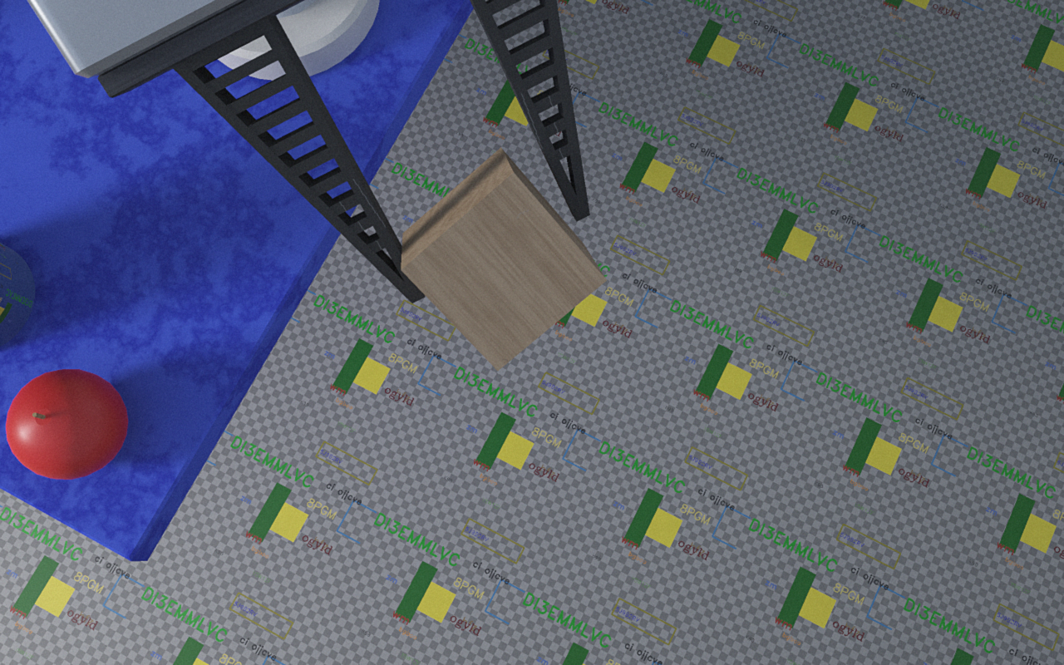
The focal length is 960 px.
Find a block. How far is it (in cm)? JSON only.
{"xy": [499, 260], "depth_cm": 25.2}
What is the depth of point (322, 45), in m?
0.638
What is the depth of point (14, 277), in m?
0.602
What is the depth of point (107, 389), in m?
0.580
